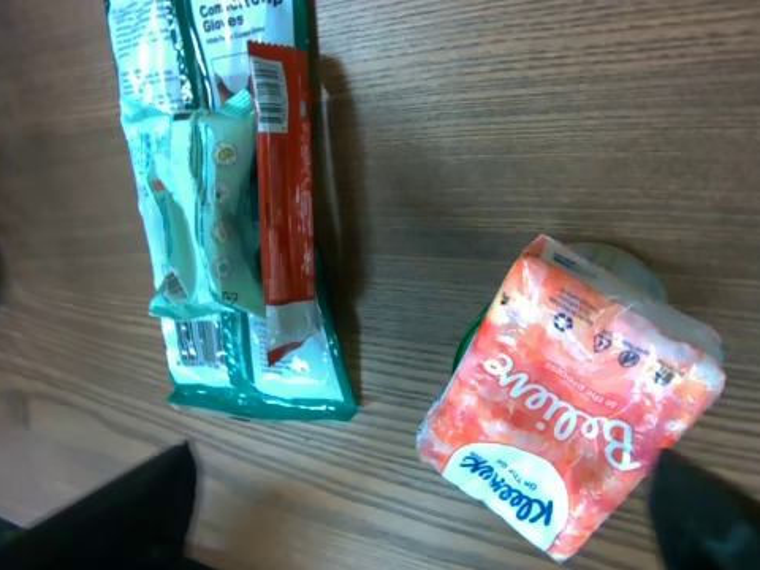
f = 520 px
Sweeping a vertical line from the image's left edge toward its right, would it reach the red bar wrapper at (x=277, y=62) before the packet at (x=588, y=379)?
A: yes B: no
A: yes
Should the photographer's focus distance for the packet at (x=588, y=379) be set nearer or farther compared with that for the red bar wrapper?
A: nearer B: farther
A: nearer
If the camera pans steadily, which direction, left or right, makes the packet at (x=588, y=379) drop out of view soonest?
A: left B: right
A: left
To make 'the packet at (x=588, y=379) is ___ the camera than the red bar wrapper' false, which would you put in the blank, closer to or farther from?
A: farther from B: closer to
A: farther from
Working up from the photo's lower edge, would the packet at (x=588, y=379) be met sooner than the red bar wrapper?
A: no B: yes
B: yes
